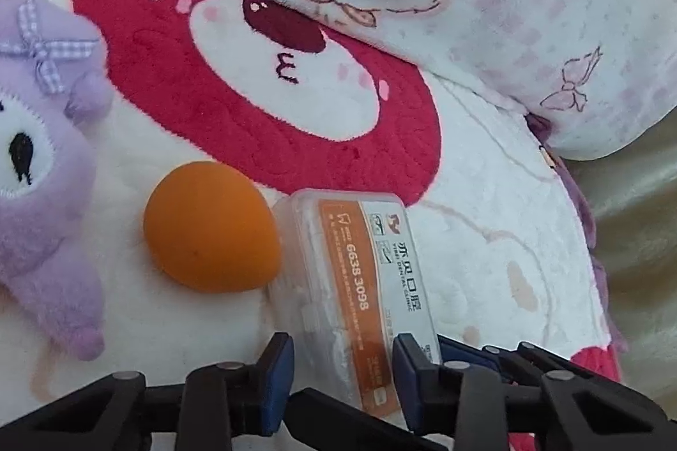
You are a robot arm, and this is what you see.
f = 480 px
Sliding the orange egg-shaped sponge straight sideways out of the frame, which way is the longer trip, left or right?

right

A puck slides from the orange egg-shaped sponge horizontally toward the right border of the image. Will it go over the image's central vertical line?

yes

